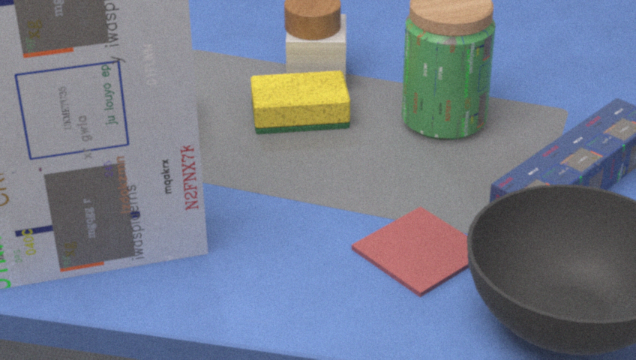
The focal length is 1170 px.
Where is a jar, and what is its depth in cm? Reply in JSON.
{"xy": [448, 67], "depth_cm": 99.1}
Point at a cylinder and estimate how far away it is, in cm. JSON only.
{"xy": [312, 18], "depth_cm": 106.4}
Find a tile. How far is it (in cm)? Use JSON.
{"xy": [416, 250], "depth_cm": 90.4}
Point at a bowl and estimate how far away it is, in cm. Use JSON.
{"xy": [559, 266], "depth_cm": 88.1}
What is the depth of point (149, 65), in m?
0.80
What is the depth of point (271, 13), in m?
1.25
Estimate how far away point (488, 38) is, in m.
0.99
